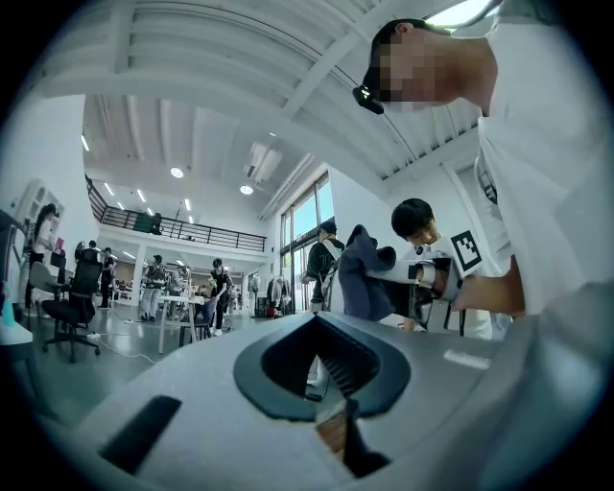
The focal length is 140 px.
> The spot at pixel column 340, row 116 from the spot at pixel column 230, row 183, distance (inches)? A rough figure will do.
273 in
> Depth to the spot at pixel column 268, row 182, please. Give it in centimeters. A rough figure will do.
585 cm
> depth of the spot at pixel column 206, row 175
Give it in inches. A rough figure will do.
225 in
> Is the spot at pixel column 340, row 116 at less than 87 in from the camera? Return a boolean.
true
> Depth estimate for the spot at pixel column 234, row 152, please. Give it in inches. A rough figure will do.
190 in
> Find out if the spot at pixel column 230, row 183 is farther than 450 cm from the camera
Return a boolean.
true
